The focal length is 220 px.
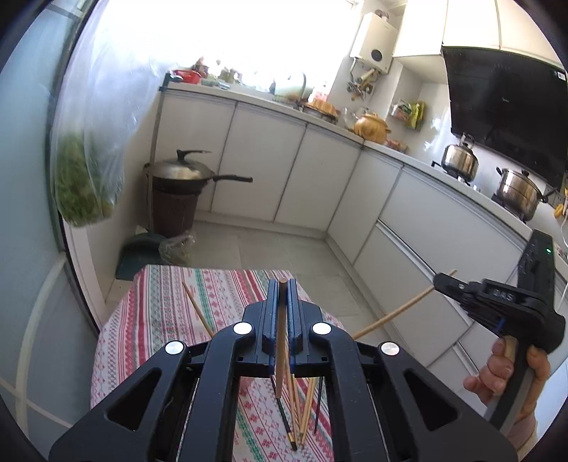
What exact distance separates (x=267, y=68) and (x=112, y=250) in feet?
5.275

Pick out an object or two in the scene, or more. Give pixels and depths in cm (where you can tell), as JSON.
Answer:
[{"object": "striped tablecloth", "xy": [159, 309], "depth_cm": 42.2}, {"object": "wok", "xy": [181, 173], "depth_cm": 80.7}, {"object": "chopstick", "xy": [281, 341]}]

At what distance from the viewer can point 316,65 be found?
1403mm

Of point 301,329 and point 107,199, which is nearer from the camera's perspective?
point 301,329

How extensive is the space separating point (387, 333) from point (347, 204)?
2.663ft

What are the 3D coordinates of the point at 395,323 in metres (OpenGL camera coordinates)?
(0.519, -0.426, -0.867)

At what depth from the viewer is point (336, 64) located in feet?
4.580

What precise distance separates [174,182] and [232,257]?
486 mm

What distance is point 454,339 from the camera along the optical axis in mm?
560

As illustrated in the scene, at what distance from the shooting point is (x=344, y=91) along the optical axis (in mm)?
1507

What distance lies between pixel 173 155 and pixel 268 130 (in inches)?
20.58

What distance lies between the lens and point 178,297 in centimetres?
47.0

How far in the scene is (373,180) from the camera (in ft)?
3.756

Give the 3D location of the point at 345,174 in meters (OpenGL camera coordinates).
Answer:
(0.388, 0.369, -1.328)

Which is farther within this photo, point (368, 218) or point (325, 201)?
point (325, 201)

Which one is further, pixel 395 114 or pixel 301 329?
pixel 395 114

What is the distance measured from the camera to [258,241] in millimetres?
1313

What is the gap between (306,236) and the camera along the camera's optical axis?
152.5 cm
